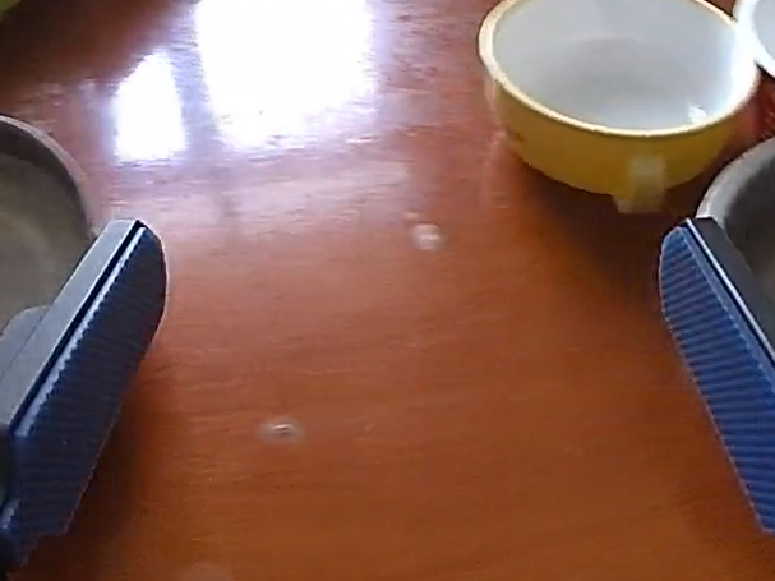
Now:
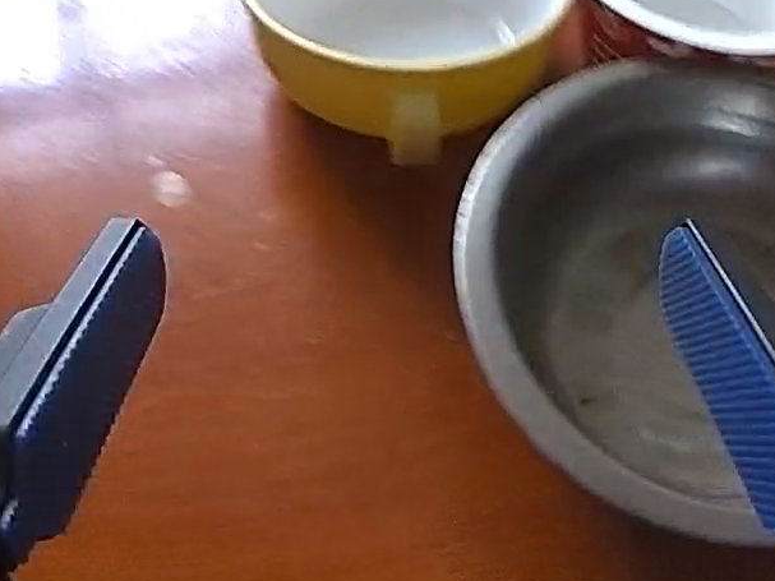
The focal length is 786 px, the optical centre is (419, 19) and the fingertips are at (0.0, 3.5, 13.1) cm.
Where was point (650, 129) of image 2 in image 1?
out of view
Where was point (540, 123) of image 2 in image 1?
[742, 179]
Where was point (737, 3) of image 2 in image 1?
out of view
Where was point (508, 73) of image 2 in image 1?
[711, 140]
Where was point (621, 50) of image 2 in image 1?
out of view
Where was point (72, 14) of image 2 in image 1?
[304, 89]
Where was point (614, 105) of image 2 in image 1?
out of view
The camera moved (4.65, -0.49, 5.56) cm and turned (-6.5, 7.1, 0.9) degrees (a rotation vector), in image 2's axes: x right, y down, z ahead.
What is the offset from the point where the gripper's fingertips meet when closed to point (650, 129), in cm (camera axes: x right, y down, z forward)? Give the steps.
In image 1: out of view, so can't triangulate
Estimated depth: about 22.4 cm
Right of the camera: about 6.9 cm
Down from the camera: about 3.3 cm
Offset = (right, down, depth) - fingertips = (6.9, 3.3, 22.4) - (0.0, 3.5, 13.1) = (6.9, -0.2, 9.3) cm
Between the fingers? no
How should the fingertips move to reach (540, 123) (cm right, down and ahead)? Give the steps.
In image 1: (742, 179)
Lens distortion: too large to triangulate
Estimated depth: about 20.7 cm
Right of the camera = (x - centre x) * depth / focal length = (540 - 419) * 20.7 / 786 = 3.2 cm
Down from the camera = (y - centre y) * depth / focal length = (123 - 19) * 20.7 / 786 = 2.7 cm
Offset = (right, down, depth) - fingertips = (3.2, 2.7, 20.7) - (0.0, 3.5, 13.1) = (3.2, -0.8, 7.6) cm
Between the fingers? no
